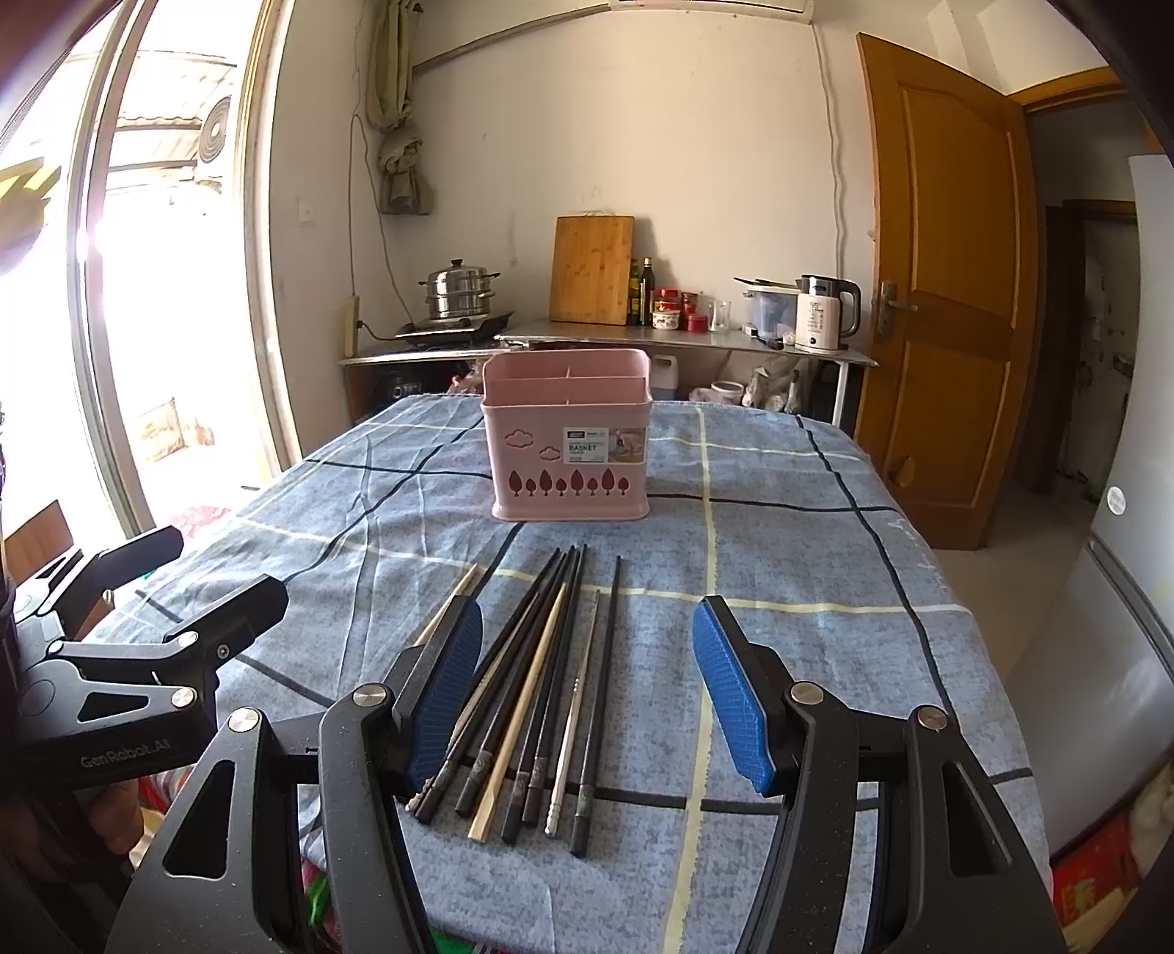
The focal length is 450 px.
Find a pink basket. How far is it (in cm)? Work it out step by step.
Location: (564, 415)
Edge pixels: (487, 435), (646, 434)
Size in the image = sqrt((646 - 487)^2 + (435 - 434)^2) = 159 px
Physical size ≈ 13.7 cm
Distance = focal length * physical size / size in the image = 450 * 13.7 / 159 = 38.8 cm
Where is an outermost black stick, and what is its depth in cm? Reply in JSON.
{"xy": [580, 833], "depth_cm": 16.2}
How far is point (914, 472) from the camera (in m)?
1.353
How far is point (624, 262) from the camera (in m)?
1.527
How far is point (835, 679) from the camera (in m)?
0.231
